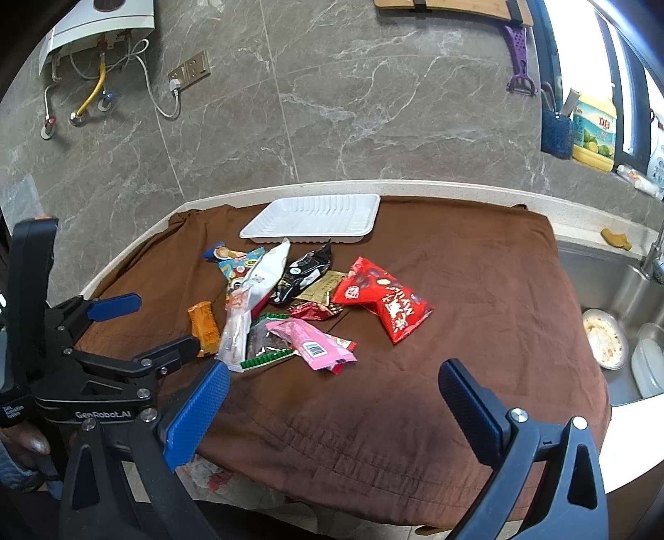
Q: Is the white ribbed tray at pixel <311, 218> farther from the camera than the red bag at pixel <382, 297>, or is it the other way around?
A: the white ribbed tray
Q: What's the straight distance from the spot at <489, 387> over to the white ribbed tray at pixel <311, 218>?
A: 49.7 cm
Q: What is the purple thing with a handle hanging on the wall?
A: A kitchen peeler
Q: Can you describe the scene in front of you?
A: A pile of colorful snack packets sits on a brown cloth covering a counter, with an empty white tray behind them. Gripper jaws with blue pads reach in from the left and the lower right. Behind the counter is a grey marbled wall, and there is a sink on the right by a window.
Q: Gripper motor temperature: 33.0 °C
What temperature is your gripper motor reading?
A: My gripper motor is reading 33.0 °C.
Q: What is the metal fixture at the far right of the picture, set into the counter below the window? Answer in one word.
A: Sink
